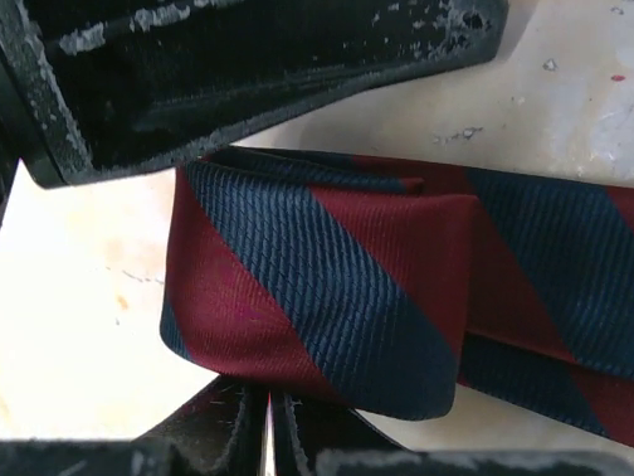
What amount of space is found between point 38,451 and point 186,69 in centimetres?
7.3

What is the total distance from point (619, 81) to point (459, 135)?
0.030 m

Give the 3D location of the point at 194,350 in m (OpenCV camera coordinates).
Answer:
(-0.023, 0.021, 0.100)

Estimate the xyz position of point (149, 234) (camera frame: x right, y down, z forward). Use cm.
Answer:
(-5.5, -0.1, 17.5)

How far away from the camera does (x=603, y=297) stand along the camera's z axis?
9.8 cm

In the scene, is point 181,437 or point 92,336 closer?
point 181,437

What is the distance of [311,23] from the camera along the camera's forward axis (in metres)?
0.093

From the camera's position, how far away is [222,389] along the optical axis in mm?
97

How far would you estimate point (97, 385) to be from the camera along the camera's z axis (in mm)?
200

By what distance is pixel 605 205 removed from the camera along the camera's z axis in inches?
3.80

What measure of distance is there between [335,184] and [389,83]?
2.4 centimetres

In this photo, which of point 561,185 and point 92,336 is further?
point 92,336

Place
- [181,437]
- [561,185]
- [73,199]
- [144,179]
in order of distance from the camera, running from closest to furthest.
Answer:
[181,437] → [561,185] → [144,179] → [73,199]

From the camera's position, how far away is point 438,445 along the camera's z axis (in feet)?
0.425

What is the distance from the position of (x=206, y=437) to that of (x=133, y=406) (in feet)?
0.423

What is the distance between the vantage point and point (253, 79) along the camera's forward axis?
0.318 feet

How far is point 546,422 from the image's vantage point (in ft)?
0.381

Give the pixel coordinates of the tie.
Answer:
(557, 289)
